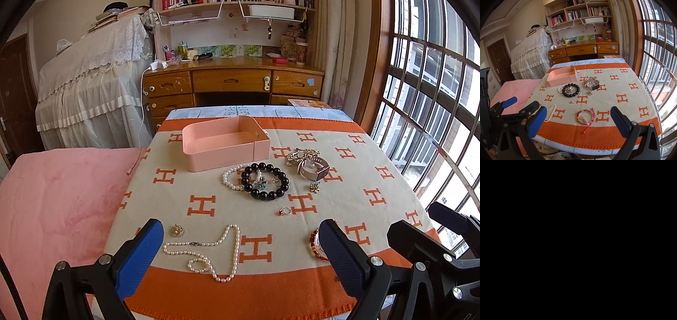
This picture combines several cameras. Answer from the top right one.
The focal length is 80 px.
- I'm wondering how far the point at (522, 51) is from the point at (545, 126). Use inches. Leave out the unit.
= 74.8
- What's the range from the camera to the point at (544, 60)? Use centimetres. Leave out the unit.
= 125.4
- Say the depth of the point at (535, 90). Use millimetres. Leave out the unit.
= 448
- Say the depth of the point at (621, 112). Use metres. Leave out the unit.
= 0.233
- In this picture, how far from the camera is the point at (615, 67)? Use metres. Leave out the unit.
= 0.465
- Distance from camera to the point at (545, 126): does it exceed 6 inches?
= yes
